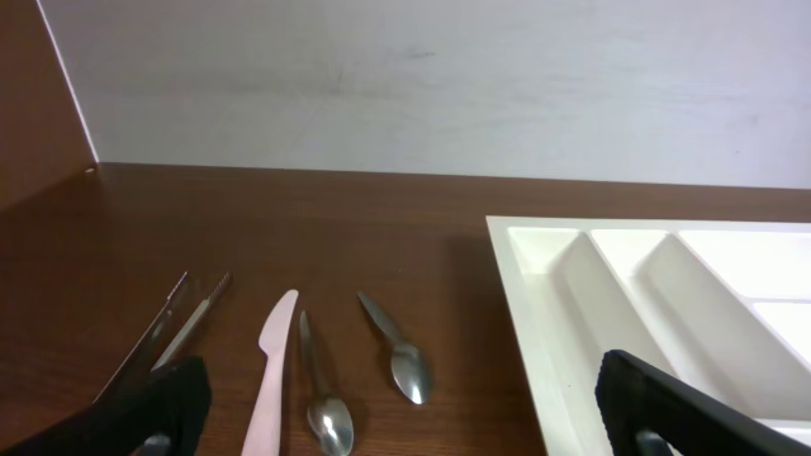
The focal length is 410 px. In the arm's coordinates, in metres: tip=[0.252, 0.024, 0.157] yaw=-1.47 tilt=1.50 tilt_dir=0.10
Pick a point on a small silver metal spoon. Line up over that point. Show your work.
Small silver metal spoon: pixel (409, 365)
Where the gripper would land: below the picture
Offset right in the picture ≈ 0.006 m
Offset up in the picture ≈ 0.135 m
Picture right, in the arm's axes = (cos(yaw), sin(yaw)) = (cos(-1.47), sin(-1.47)) = (0.101, -0.995)
Picture up, in the arm's axes = (-sin(yaw), cos(yaw)) = (0.995, 0.101)
Move = offset right · picture right + offset up · picture up = 0.006 · (0.101, -0.995) + 0.135 · (0.995, 0.101) = (0.135, 0.008) m
New position = tip + move = (0.252, 0.024) + (0.135, 0.008) = (0.387, 0.032) m
Distance to move = √(0.135² + 0.008²) = 0.135 m
Lined up before the move (within 0.02 m)? 0.135 ≥ 0.02, so no
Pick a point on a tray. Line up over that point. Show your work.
Tray: pixel (682, 291)
Where the gripper would land: below the picture
Offset right in the picture ≈ 0.246 m
Offset up in the picture ≈ 0.219 m
Picture right, in the arm's axes = (cos(yaw), sin(yaw)) = (cos(-1.47), sin(-1.47)) = (0.101, -0.995)
Picture up, in the arm's axes = (-sin(yaw), cos(yaw)) = (0.995, 0.101)
Move = offset right · picture right + offset up · picture up = 0.246 · (0.101, -0.995) + 0.219 · (0.995, 0.101) = (0.243, -0.223) m
New position = tip + move = (0.252, 0.024) + (0.243, -0.223) = (0.495, -0.199) m
Distance to move = √(0.243² + (-0.223)²) = 0.330 m
Lined up before the move (within 0.02 m)? 0.330 ≥ 0.02, so no
